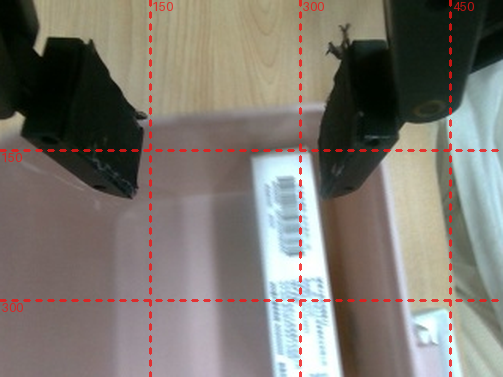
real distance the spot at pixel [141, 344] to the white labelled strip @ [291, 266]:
136 mm
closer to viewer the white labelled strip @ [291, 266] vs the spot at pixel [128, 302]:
The white labelled strip @ [291, 266]
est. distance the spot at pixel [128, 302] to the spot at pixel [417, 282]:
202 mm
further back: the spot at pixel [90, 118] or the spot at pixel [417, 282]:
The spot at pixel [417, 282]
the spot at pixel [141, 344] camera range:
227 mm
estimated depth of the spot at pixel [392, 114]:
70 mm
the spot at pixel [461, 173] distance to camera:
288 mm
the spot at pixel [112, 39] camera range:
280 mm
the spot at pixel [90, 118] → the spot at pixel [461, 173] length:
303 mm
